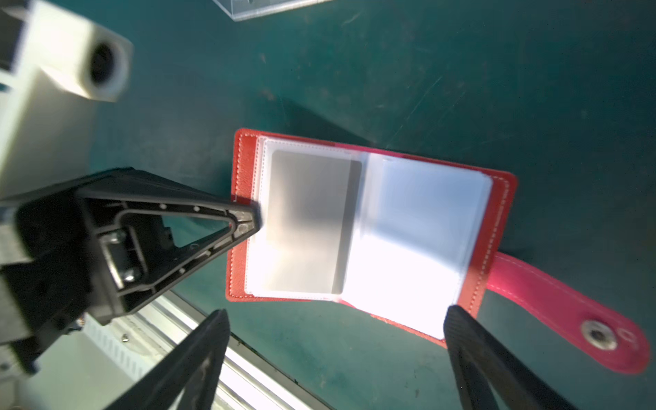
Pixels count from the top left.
How far is pixel (495, 52) from the open card holder at (499, 227)? Report lengths in inches. Number only. -> 3.3
Checking: how far is pixel (374, 82) from pixel (233, 291)? Report lengths in inches. Number only. -> 6.1
Determine whether pixel (447, 337) is positioned farther from the camera than the open card holder at (499, 227). Answer yes or no. -> no
Is it pixel (452, 199) or pixel (233, 291) that's farther from the camera? -> pixel (233, 291)
